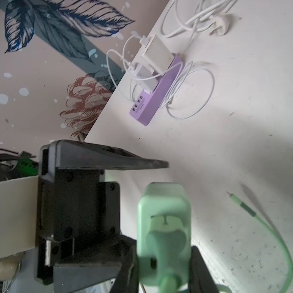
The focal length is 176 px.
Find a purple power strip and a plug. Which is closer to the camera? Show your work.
Purple power strip: pixel (155, 94), depth ≈ 38.6 cm
Plug: pixel (163, 214), depth ≈ 8.2 cm
Depths: 8.2 < 38.6
Closer to the camera: plug
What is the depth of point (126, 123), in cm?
47.2
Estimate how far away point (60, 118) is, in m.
0.613
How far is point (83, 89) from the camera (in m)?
0.607
